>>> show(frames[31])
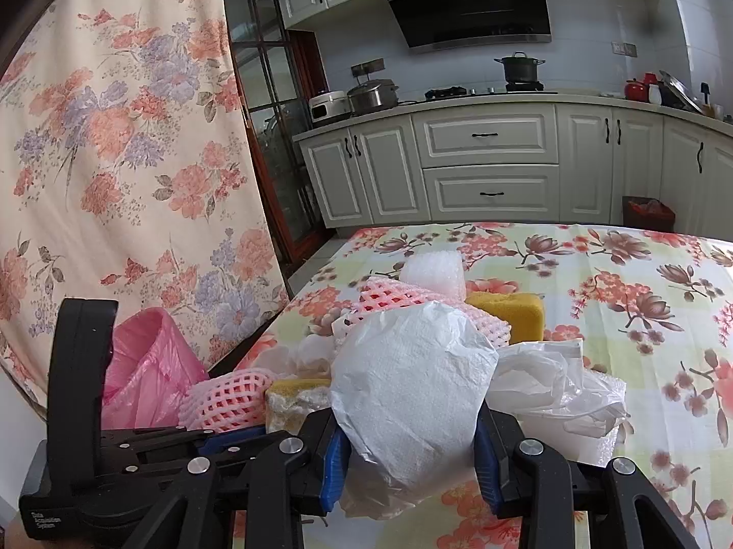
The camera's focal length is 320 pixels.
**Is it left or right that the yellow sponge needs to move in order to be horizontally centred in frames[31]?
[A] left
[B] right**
[A] left

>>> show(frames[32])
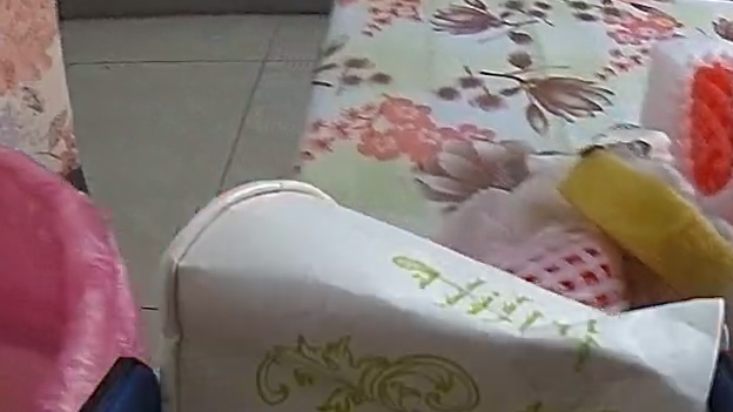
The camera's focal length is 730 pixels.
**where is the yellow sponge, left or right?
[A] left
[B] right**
[B] right

